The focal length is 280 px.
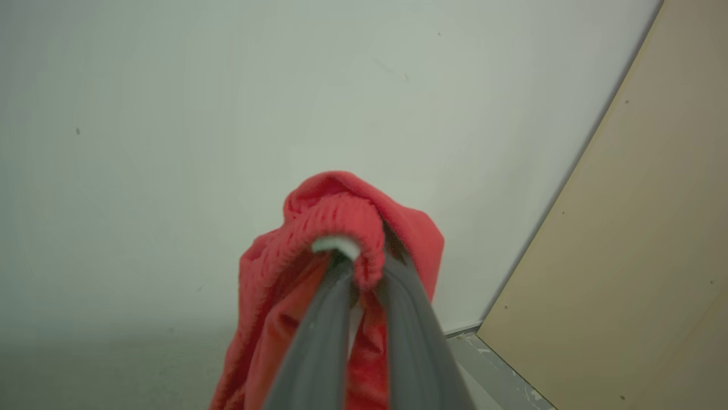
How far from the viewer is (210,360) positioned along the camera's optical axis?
0.389 metres

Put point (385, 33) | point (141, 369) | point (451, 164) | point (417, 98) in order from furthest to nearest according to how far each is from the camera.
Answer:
point (451, 164) > point (417, 98) > point (385, 33) > point (141, 369)

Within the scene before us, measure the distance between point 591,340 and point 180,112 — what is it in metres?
1.233

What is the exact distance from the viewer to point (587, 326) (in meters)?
0.891

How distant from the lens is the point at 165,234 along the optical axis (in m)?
0.436

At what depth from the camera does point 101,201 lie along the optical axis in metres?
0.373

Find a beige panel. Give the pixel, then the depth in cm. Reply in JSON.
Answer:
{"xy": [637, 257], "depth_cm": 80.1}

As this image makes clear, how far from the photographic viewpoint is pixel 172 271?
46.4cm

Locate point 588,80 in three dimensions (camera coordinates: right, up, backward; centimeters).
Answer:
(72.6, 45.3, -88.1)

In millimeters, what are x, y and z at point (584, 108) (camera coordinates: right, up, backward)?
(760, 382, -942)

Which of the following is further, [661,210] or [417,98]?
[661,210]

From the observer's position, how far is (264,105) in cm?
44.7

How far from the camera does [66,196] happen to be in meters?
0.348

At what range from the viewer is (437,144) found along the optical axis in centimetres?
67.0

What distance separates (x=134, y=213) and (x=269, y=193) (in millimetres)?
203

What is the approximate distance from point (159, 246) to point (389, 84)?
1.640ft

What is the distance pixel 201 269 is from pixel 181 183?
163 millimetres

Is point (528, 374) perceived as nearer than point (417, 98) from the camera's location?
No
